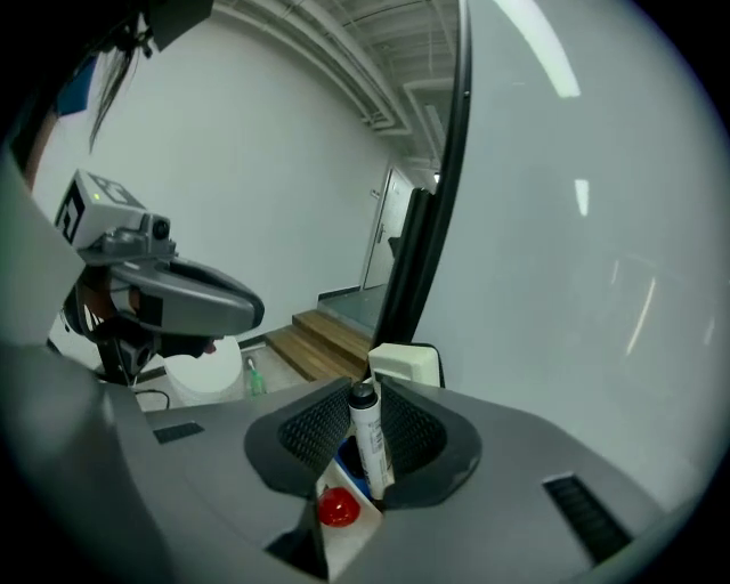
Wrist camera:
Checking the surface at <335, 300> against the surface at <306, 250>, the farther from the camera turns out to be the surface at <335, 300>.
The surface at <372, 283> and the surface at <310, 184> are 1.93 m apart.
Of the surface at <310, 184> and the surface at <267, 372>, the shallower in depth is the surface at <267, 372>.
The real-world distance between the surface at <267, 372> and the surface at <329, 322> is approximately 0.80 m.
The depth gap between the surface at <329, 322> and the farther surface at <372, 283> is 1.22 m.
